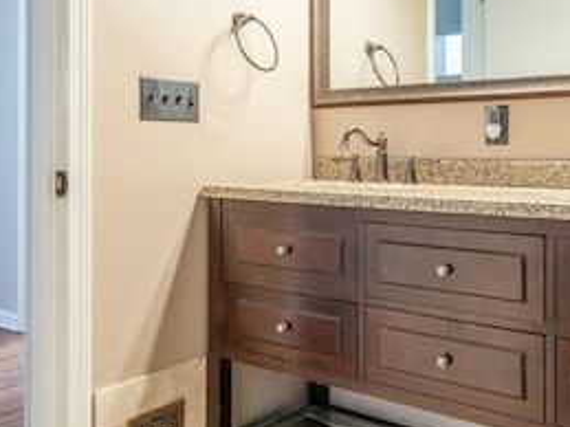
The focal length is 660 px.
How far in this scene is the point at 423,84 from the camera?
78.9 inches

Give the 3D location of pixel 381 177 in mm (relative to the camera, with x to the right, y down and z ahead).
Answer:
(315, -120, 2077)

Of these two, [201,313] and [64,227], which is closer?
[64,227]

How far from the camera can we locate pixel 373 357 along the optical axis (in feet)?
5.20

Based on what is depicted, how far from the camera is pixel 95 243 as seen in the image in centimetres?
166

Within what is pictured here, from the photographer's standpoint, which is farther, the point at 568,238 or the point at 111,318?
the point at 111,318

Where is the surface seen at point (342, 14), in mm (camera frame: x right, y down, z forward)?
(200, -684, 2185)

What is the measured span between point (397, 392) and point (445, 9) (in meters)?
1.15

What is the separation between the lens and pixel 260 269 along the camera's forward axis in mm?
1779

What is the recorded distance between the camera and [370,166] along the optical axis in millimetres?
2145

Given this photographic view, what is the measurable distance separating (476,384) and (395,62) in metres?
1.08

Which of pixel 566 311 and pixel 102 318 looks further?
pixel 102 318

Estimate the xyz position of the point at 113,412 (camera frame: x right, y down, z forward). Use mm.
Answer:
(-420, 489, 1729)

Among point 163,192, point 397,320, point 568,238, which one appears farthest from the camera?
point 163,192

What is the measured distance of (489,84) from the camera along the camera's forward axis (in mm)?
1858

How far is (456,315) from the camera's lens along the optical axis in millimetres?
1434

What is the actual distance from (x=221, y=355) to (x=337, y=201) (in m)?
0.61

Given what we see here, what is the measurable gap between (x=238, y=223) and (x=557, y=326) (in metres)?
0.88

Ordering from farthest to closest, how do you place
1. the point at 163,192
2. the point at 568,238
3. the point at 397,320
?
the point at 163,192
the point at 397,320
the point at 568,238

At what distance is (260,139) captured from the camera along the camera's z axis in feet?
6.88

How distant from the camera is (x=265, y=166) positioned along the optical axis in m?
2.12

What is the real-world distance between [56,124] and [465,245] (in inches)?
38.7

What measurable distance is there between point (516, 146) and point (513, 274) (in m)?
0.61
